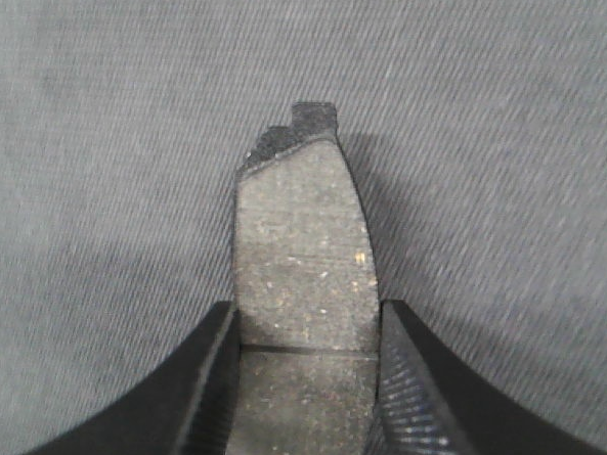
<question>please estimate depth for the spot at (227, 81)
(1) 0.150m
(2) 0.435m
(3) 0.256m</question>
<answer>1</answer>
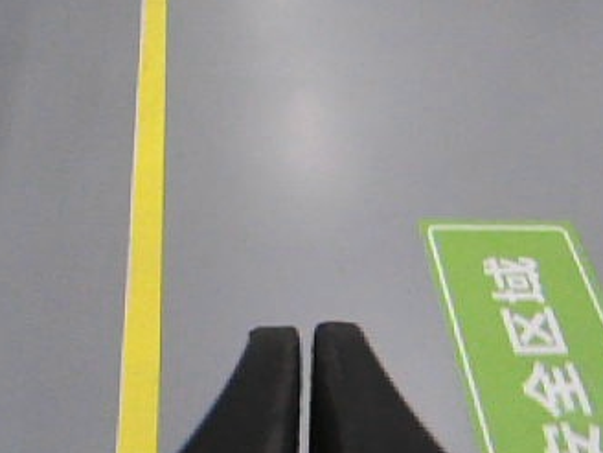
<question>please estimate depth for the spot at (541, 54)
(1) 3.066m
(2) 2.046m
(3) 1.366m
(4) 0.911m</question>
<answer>2</answer>
